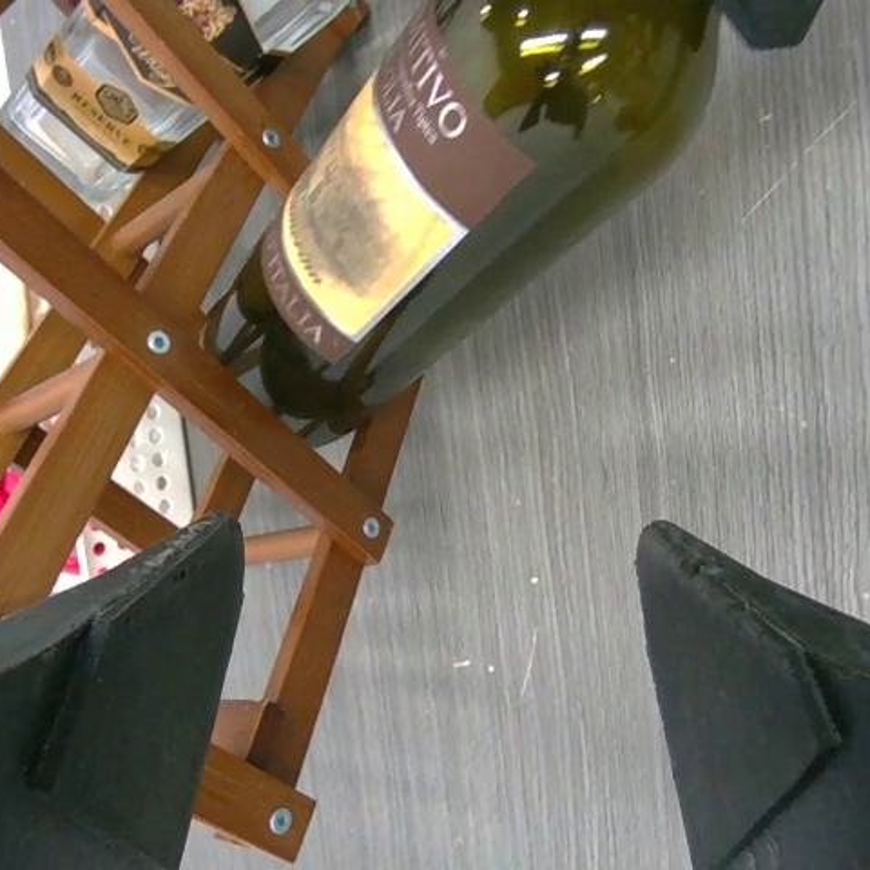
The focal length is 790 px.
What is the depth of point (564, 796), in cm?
36.5
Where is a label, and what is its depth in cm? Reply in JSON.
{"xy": [415, 167], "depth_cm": 19.7}
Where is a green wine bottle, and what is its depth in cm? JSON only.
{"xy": [522, 113], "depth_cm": 18.0}
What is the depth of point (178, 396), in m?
0.251
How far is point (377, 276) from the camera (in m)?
0.222
